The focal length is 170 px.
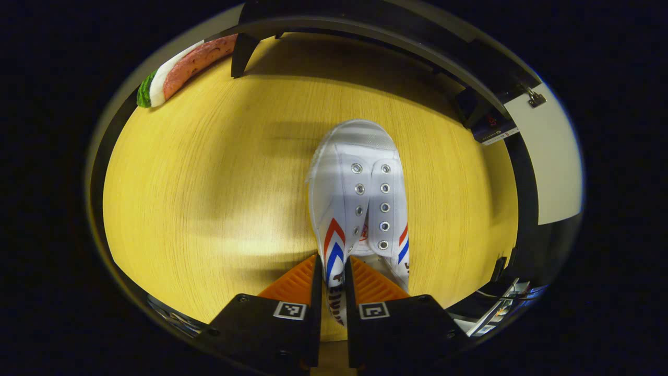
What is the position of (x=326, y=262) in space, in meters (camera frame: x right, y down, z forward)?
(-0.005, 0.061, 0.114)

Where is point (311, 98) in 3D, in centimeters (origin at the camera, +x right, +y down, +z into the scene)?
(-2.8, -13.0, 17.9)

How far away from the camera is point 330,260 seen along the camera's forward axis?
0.114 meters

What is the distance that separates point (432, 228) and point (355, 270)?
0.125 metres

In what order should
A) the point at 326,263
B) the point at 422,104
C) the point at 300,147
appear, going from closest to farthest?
the point at 326,263
the point at 300,147
the point at 422,104

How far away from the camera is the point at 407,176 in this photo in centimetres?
18.3

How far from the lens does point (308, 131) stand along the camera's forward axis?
16.8 centimetres

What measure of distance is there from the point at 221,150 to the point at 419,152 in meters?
0.242

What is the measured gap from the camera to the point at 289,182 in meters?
0.152

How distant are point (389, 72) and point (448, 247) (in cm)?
36.5

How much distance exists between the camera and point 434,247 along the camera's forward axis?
0.172 meters

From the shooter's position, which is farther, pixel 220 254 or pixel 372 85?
pixel 372 85

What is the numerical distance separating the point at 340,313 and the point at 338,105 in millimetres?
254

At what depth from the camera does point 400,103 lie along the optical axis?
21.8cm

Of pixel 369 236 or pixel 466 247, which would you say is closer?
pixel 369 236

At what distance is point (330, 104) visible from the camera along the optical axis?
18.3cm

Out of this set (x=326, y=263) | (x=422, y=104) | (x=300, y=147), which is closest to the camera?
(x=326, y=263)

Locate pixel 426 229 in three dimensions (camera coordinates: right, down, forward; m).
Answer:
(0.110, 0.053, 0.173)

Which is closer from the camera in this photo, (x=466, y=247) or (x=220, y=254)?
(x=220, y=254)

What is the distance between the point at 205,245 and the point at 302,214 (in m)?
0.108

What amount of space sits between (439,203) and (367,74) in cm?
26.3

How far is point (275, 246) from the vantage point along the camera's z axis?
0.137 m

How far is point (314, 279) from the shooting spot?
0.332 feet
